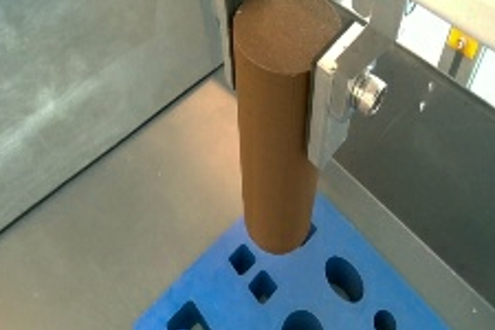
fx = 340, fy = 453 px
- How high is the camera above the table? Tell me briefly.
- The camera is 38.6 centimetres above the table.
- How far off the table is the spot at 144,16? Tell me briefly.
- The spot at 144,16 is 7.8 centimetres above the table.
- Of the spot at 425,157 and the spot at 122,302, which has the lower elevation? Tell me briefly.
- The one that's lower is the spot at 122,302.
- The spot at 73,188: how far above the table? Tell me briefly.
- The spot at 73,188 is 0.0 centimetres above the table.
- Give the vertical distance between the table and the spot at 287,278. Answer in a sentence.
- Relative to the table, the height of the spot at 287,278 is 5.0 centimetres.
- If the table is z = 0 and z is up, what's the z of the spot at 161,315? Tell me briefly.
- The spot at 161,315 is 5.0 centimetres above the table.
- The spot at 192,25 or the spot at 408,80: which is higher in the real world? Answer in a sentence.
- Of the spot at 192,25 and the spot at 408,80, the spot at 408,80 is higher.
